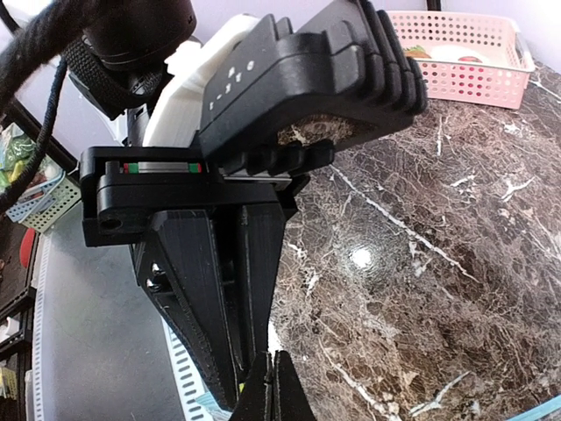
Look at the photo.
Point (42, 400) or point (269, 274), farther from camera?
point (42, 400)
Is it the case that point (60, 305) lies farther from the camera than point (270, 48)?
yes
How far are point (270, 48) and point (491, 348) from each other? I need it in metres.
0.328
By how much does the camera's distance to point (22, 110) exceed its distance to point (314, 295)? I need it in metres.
0.127
